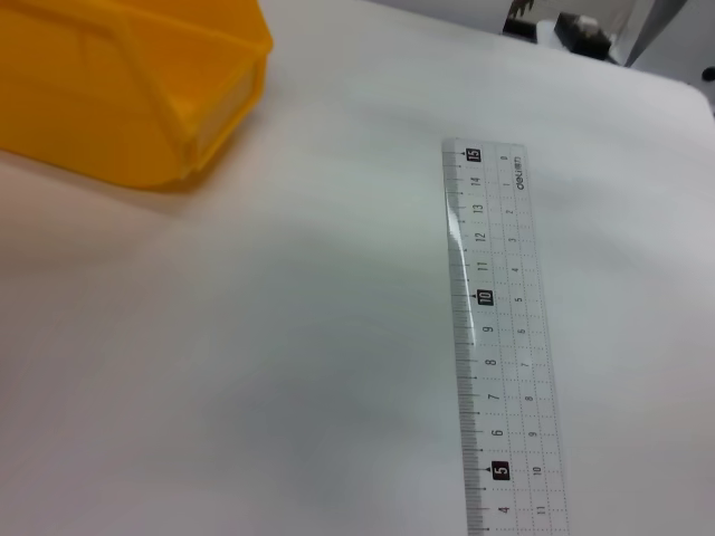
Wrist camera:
- From the camera's viewpoint, is point 284,96 closer in than point 110,190? Yes or no?
= no
- Looking at this photo, would you say point 661,519 is nearer to the camera than point 545,67? Yes or no?
= yes
- Judge whether point 509,359 lies more than 7 in away from the camera. Yes or no?
= yes
